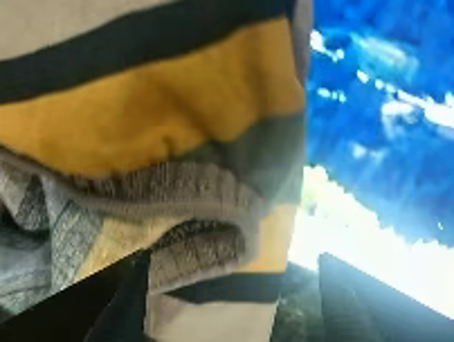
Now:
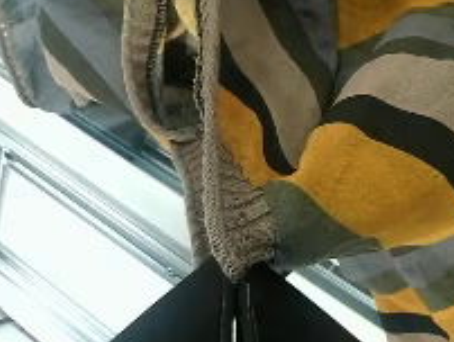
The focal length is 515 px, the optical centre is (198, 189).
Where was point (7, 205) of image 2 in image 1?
out of view
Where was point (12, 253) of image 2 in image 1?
out of view
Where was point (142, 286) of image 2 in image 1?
out of view
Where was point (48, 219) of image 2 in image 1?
out of view
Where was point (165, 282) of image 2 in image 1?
out of view
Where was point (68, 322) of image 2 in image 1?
out of view
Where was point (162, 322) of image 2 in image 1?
on the gripper
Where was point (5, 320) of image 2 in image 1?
out of view
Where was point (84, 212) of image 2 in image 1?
out of view
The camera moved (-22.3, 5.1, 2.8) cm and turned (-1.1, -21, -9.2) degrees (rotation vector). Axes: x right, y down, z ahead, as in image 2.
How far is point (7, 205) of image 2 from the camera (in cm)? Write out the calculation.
Same point in image 1: out of view, so can't triangulate
Depth by eye: about 47.5 cm
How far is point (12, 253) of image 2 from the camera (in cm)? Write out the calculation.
Same point in image 1: out of view, so can't triangulate
Depth by eye: about 50.5 cm
